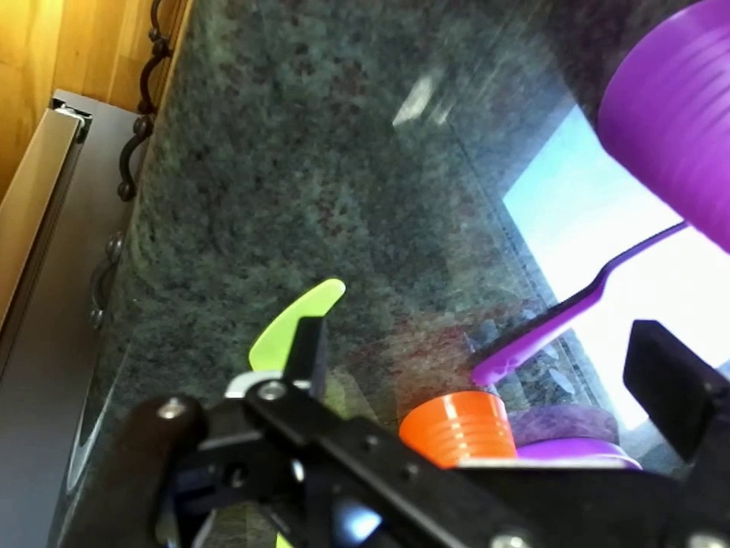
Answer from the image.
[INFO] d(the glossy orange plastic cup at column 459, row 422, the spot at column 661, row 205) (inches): 6.9
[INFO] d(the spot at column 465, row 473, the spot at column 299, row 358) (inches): 2.1
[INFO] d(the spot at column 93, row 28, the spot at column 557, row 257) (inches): 44.0
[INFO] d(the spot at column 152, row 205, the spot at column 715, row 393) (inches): 8.1
